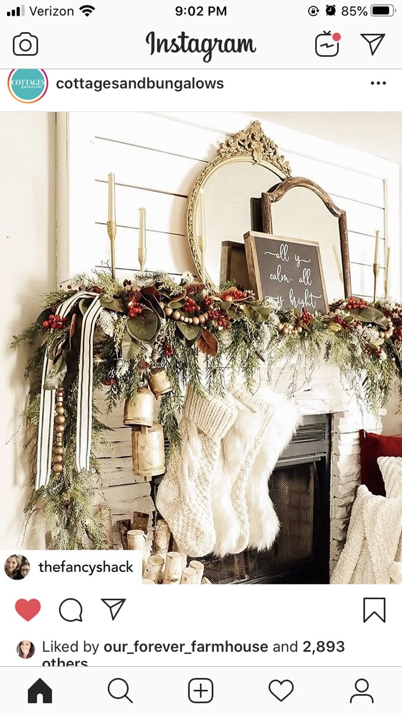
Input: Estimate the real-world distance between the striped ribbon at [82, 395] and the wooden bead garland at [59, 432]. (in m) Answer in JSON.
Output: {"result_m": 0.16}
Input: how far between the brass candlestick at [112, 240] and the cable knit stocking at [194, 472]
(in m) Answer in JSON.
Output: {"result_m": 0.85}
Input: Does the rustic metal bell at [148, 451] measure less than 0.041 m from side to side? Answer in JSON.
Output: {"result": false}
